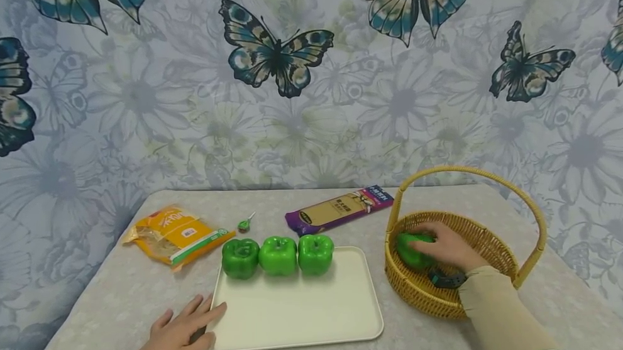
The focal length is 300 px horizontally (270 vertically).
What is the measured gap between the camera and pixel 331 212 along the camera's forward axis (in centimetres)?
75.2

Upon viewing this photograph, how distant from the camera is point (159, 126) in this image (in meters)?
0.738

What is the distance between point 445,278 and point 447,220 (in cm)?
20.8

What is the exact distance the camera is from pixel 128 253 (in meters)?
0.664

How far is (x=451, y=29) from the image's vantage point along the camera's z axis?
0.635m

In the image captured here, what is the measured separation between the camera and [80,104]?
0.613m

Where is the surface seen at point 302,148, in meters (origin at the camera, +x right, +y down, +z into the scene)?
(-0.023, -0.077, 0.808)

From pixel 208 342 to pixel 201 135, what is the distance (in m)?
0.507

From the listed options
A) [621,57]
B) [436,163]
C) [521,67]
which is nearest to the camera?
[621,57]

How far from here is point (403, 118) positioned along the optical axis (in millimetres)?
760

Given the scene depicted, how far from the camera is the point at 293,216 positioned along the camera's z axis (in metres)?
0.730

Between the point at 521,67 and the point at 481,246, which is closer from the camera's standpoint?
the point at 481,246

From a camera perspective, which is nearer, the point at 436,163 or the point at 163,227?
the point at 163,227

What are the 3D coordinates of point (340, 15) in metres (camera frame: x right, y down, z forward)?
(0.060, -0.360, 0.608)

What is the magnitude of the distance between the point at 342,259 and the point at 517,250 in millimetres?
409

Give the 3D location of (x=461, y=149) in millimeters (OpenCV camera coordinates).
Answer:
(427, -80, 829)

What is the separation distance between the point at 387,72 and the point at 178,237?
1.974ft

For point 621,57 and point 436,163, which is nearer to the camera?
point 621,57

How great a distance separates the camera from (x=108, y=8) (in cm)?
58.1

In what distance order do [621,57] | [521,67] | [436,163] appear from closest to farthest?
[621,57] → [521,67] → [436,163]

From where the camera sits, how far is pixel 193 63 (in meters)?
0.658

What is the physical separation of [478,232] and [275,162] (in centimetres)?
53.7

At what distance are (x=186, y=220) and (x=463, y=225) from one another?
0.611 meters
